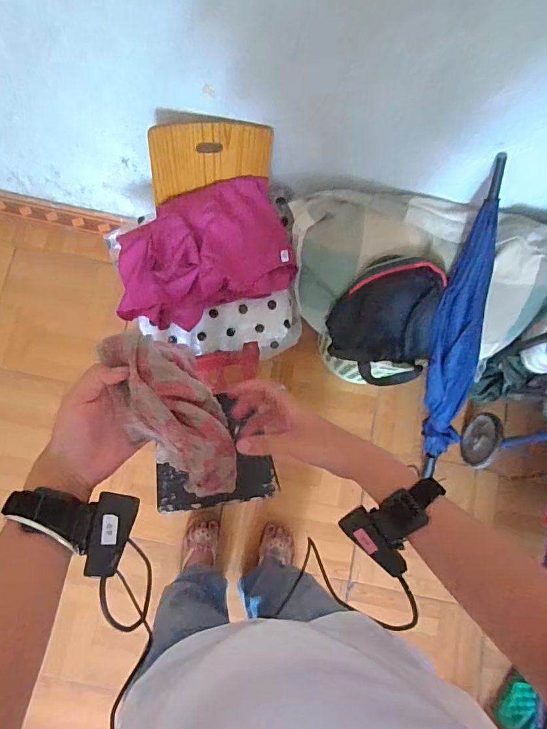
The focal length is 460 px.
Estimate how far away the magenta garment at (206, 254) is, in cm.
101.7
